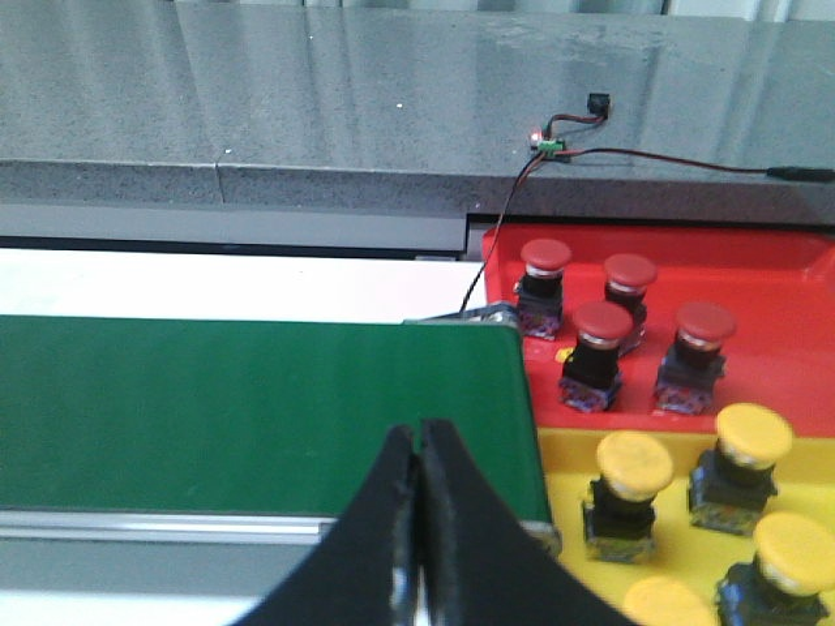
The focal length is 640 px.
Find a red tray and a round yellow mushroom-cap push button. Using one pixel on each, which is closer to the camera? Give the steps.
Red tray: at (770, 277), depth: about 59.5 cm
Round yellow mushroom-cap push button: at (796, 548), depth: about 28.8 cm
Depths: 28.8 < 59.5
Closer: round yellow mushroom-cap push button
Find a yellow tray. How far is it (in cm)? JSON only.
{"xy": [694, 554], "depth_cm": 36.9}
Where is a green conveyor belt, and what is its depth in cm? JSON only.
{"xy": [151, 416], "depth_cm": 35.9}
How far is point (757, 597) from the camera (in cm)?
30.5
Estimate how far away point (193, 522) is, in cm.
31.1
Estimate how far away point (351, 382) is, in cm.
38.2
